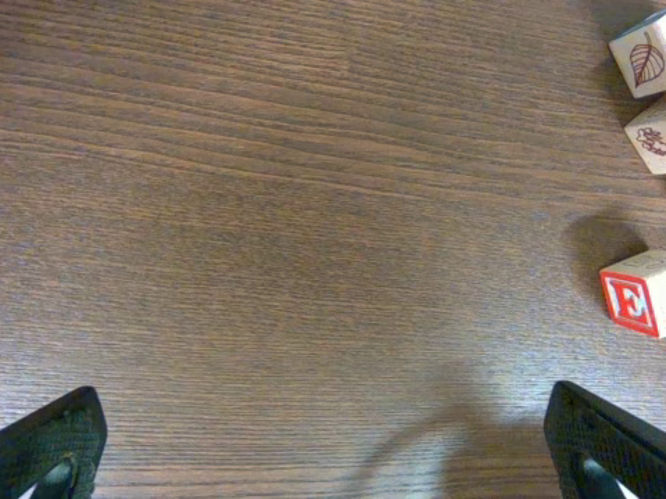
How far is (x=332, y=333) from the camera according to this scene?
0.212 meters

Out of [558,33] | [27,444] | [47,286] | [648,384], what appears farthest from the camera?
[648,384]

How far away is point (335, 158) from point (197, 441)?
14.6 cm

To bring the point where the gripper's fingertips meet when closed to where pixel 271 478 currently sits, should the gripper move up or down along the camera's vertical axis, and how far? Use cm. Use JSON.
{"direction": "down", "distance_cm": 7.6}

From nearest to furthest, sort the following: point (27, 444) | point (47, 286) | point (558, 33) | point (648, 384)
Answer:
point (27, 444)
point (47, 286)
point (558, 33)
point (648, 384)

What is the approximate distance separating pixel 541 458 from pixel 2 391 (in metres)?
0.262

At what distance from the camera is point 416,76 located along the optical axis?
20.7 centimetres

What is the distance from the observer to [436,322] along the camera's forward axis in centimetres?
21.9

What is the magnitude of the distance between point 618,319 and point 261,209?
18.5cm

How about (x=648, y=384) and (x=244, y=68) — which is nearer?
(x=244, y=68)

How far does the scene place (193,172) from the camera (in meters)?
0.196

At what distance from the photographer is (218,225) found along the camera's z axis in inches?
7.88

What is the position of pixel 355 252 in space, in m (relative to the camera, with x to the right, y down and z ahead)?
(0.011, 0.002, 0.210)

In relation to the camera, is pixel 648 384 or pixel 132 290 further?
pixel 648 384

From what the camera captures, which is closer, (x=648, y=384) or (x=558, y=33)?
(x=558, y=33)

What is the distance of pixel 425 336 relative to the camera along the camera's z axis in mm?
219

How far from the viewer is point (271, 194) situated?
0.663 feet

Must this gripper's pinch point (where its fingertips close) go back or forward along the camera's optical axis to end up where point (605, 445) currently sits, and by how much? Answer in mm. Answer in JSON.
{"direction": "back", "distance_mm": 20}

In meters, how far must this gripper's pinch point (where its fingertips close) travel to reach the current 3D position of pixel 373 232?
0.125

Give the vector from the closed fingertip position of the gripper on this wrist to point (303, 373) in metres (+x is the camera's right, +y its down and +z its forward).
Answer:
(-0.012, 0.025, 0.117)

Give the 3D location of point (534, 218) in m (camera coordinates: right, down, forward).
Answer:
(0.099, -0.015, 0.221)

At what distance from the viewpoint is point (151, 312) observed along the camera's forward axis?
19.9 cm

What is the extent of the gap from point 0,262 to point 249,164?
113mm

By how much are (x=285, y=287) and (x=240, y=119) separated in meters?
0.077

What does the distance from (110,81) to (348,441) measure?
0.196 m

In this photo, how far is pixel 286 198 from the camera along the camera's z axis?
0.667 feet

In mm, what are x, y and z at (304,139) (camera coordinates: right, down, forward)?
(-13, -49, 202)
